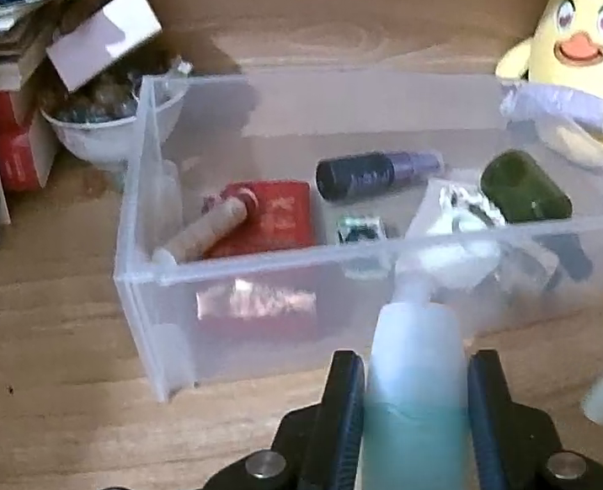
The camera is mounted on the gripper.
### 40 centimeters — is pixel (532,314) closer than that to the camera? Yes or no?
Yes

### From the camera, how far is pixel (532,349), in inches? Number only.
9.7

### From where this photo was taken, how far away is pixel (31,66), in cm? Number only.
27.8

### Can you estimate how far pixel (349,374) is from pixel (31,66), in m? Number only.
0.281

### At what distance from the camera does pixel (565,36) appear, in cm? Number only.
33.9

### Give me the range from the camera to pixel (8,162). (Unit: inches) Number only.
11.5

